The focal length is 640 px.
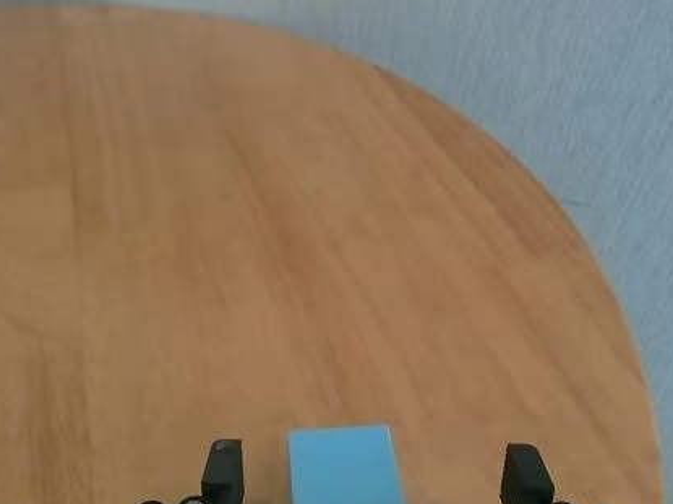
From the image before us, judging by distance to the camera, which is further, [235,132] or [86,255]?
[235,132]

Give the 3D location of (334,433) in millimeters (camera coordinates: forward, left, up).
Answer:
(181, 1, -52)

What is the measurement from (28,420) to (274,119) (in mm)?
220

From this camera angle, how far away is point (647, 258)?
55.1cm

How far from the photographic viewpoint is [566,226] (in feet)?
1.025

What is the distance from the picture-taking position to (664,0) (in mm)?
425

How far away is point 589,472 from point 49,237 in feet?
0.783

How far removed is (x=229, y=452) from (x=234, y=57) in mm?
331

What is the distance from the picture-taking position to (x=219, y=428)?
215 mm

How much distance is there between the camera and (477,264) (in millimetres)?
287

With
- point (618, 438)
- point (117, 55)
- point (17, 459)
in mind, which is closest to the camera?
point (17, 459)

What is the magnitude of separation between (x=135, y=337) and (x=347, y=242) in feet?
0.339

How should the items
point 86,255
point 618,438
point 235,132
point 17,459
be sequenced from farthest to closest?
point 235,132 > point 86,255 > point 618,438 > point 17,459

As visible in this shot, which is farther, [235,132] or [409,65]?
[409,65]

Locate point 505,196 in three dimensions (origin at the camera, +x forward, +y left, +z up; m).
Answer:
(0.328, -0.086, 0.028)

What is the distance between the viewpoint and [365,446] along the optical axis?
0.178 meters

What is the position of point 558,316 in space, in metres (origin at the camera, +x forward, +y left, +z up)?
(0.266, -0.092, -0.027)

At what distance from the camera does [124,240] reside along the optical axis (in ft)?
0.933

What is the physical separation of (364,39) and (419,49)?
4.1cm

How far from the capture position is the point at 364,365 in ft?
0.786

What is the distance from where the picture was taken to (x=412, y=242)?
0.970ft

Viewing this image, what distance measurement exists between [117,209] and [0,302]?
71 mm
